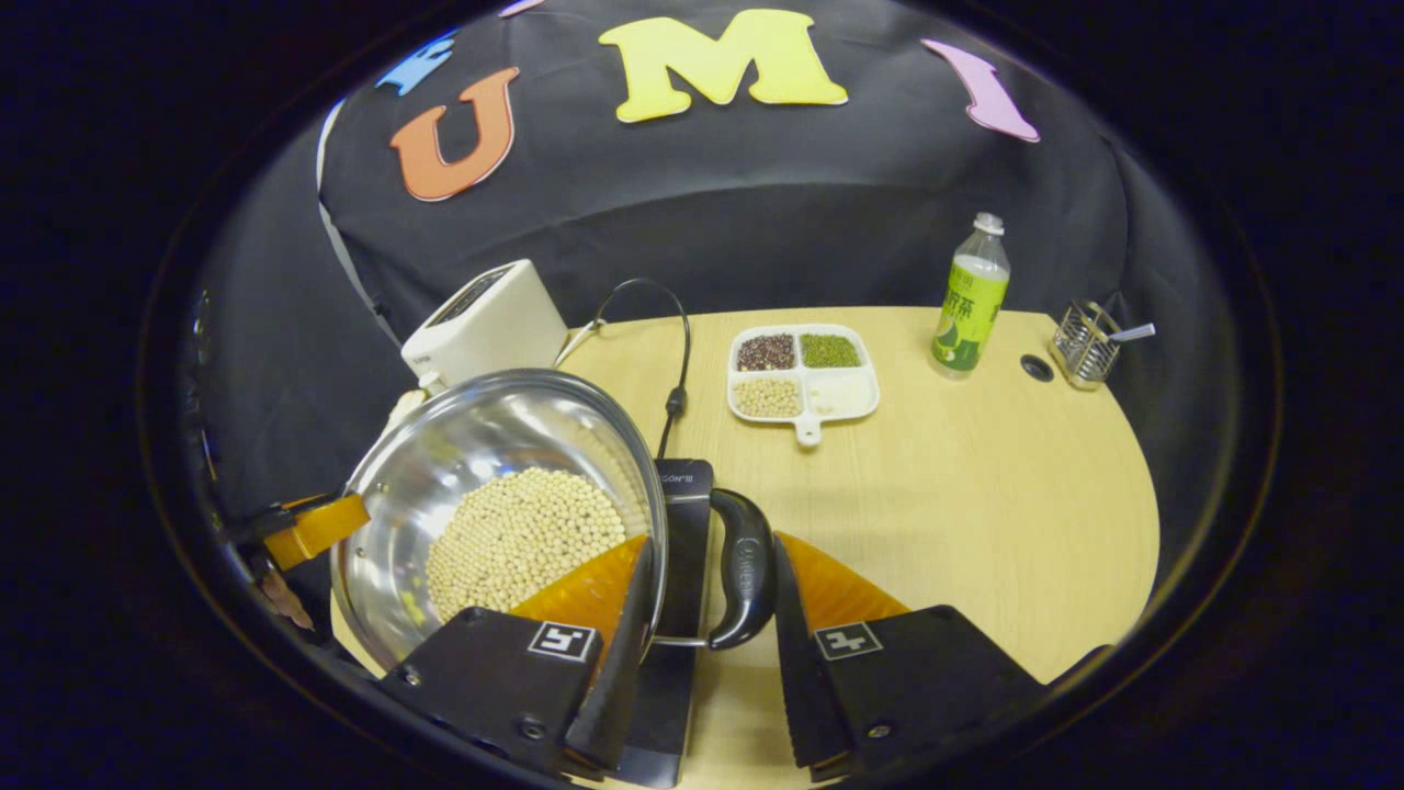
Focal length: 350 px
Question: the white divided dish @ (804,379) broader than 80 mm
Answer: yes

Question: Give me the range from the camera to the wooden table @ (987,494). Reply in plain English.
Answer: Roughly 236 mm from the viewpoint.

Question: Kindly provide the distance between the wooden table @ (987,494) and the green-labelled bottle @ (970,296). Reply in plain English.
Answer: Straight line: 217 mm.

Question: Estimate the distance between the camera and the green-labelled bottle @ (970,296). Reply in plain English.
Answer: It's 261 mm away.

